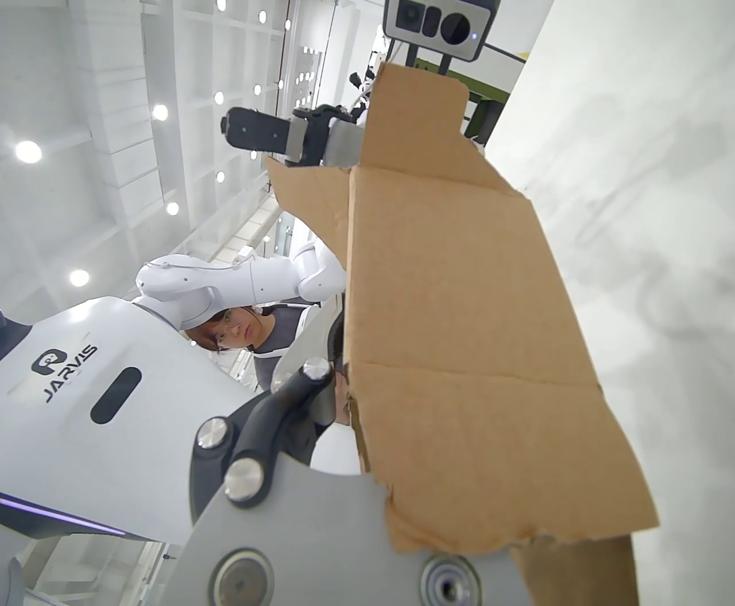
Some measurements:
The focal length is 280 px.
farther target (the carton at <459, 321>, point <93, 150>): Point <93, 150>
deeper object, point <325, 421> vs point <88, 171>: Point <88, 171>
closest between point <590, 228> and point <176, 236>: Point <590, 228>
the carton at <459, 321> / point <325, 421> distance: 0.05 meters
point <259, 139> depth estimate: 0.15 meters
